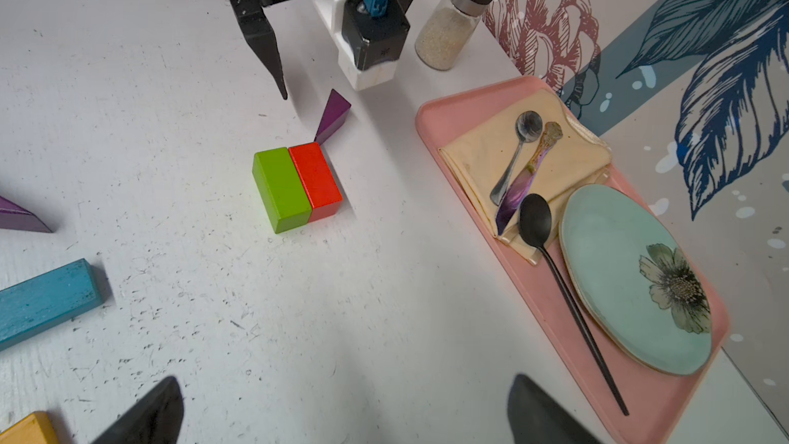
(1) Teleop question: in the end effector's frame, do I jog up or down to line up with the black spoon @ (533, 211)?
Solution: Down
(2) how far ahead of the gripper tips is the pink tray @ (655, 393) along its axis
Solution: 16.1 cm
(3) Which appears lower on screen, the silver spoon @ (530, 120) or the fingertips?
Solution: The fingertips
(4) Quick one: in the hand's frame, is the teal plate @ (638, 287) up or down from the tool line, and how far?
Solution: Down 16.9 cm
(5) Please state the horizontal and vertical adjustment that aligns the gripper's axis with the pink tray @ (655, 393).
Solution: Right 30.3 cm and down 22.3 cm
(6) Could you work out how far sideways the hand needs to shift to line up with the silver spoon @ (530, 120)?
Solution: Right 23.5 cm
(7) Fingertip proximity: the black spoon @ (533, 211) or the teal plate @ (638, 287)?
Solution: The black spoon
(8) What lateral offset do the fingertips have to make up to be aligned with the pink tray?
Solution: Right 30.3 cm
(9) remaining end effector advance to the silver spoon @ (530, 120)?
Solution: 38.2 cm
